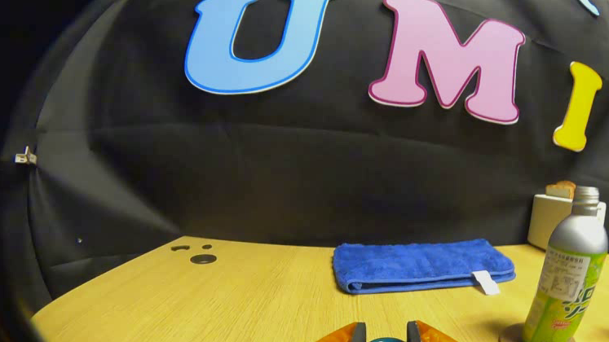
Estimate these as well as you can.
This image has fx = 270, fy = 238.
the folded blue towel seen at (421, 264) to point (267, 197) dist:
323 millimeters
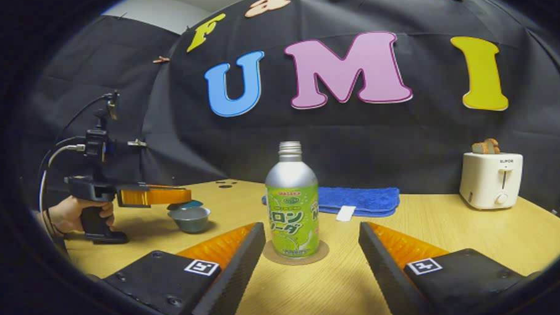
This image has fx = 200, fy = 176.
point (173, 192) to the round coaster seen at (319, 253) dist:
287 millimeters
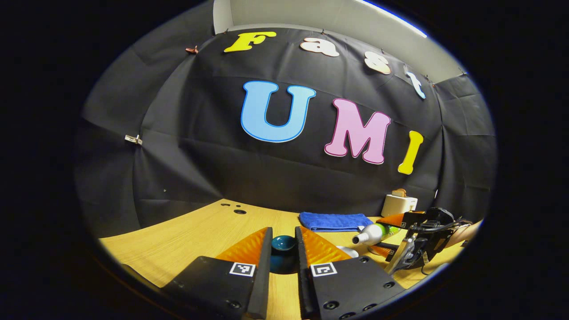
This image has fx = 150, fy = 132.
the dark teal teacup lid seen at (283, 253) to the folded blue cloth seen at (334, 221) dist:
493 millimeters
